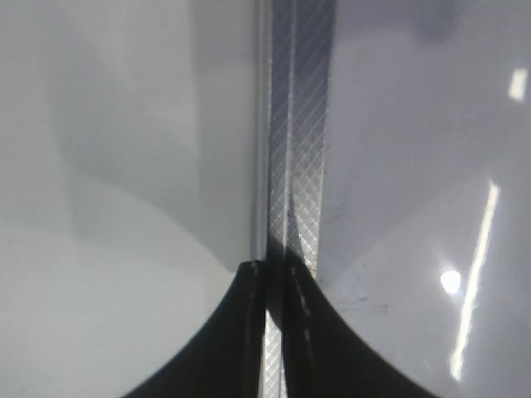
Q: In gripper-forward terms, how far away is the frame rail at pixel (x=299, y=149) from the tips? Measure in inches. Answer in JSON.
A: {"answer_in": 0.3}
